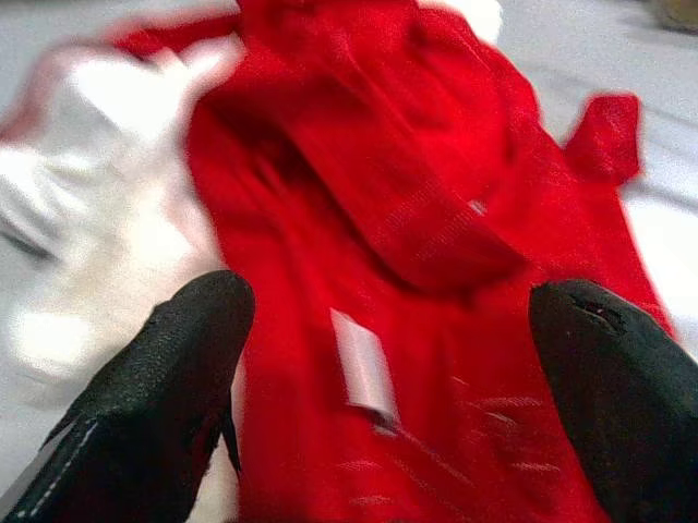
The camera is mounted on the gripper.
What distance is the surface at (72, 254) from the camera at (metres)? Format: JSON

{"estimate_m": 0.175}

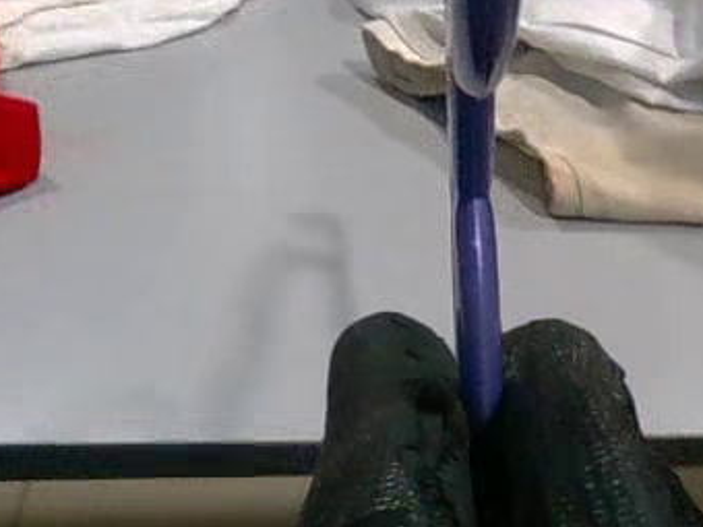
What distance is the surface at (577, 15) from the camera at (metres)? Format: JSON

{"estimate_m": 0.467}

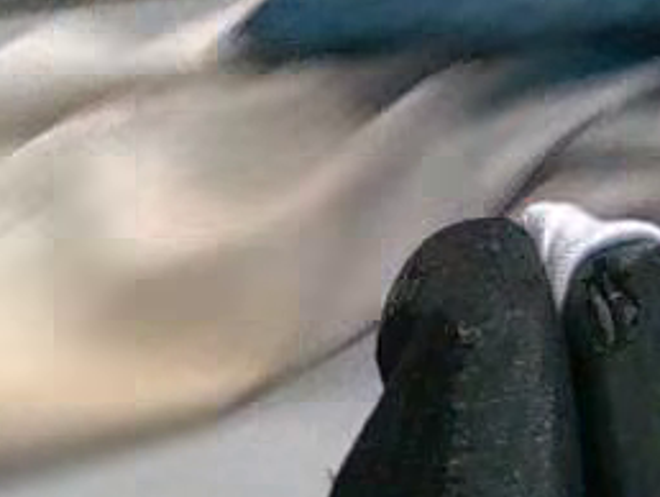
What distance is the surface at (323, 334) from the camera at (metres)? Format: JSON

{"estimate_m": 0.356}

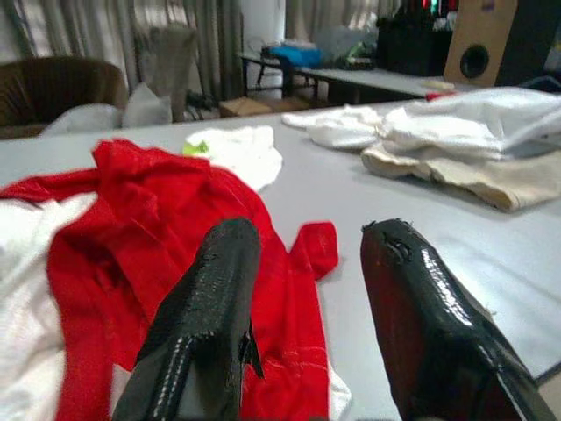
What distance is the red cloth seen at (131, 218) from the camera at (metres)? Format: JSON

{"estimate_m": 0.247}

